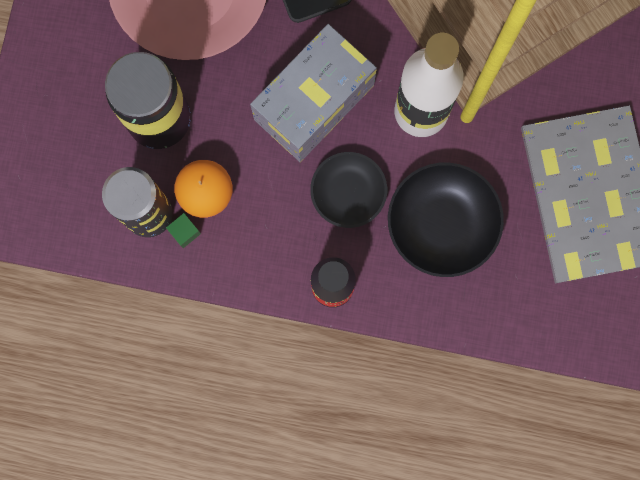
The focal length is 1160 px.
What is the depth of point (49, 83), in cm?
128.5
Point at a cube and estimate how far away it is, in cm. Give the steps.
Position in the image: (183, 230)
Edges: (175, 221), (191, 240)
Size in pixels = √((191 - 175)² + (240 - 221)²) = 25 px
Actual size ≈ 2.7 cm
Distance = focal length · actual size / size in pixels = 1160 · 2.7 / 25 = 125.3 cm
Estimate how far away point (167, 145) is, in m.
1.260
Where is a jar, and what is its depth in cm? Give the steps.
Position in the image: (147, 100)
Edges: (119, 119), (176, 81)
Size in pixels = √((176 - 119)² + (119 - 81)²) = 69 px
Actual size ≈ 6.8 cm
Distance = focal length · actual size / size in pixels = 1160 · 6.8 / 69 = 114.3 cm
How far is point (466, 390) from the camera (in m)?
2.067
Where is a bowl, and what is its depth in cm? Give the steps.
Position in the image: (445, 219)
Edges: (388, 220), (503, 220)
Size in pixels = 503 - 388 = 115 px
Actual size ≈ 12.2 cm
Distance = focal length · actual size / size in pixels = 1160 · 12.2 / 115 = 123.1 cm
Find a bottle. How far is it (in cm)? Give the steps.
Position in the image: (333, 282)
Edges: (311, 282), (354, 282)
Size in pixels = 354 - 311 = 43 px
Actual size ≈ 4.3 cm
Distance = focal length · actual size / size in pixels = 1160 · 4.3 / 43 = 116.0 cm
